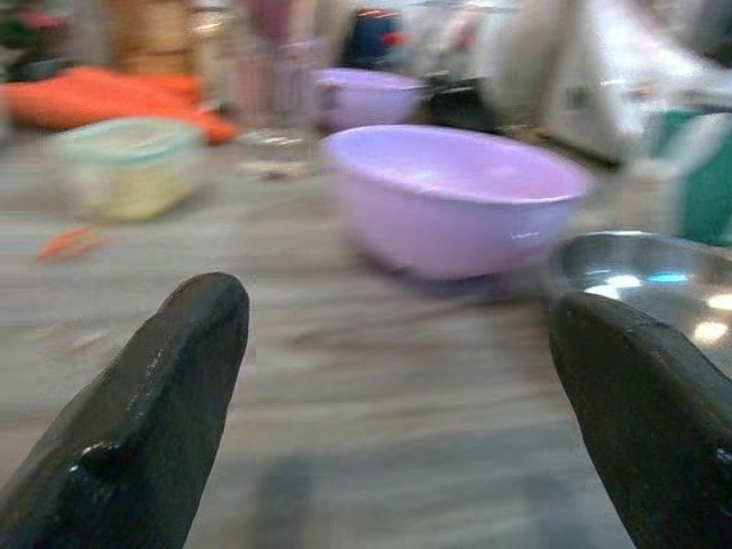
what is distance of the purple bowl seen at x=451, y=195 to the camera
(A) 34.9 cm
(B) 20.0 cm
B
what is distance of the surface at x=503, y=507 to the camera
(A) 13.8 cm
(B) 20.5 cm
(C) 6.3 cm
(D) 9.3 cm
A
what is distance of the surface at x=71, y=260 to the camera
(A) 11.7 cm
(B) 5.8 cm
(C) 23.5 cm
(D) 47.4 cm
C
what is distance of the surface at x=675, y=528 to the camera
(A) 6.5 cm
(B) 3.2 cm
A
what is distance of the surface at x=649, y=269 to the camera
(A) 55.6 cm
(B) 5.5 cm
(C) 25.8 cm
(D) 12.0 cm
C
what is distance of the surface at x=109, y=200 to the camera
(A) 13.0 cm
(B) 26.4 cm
B
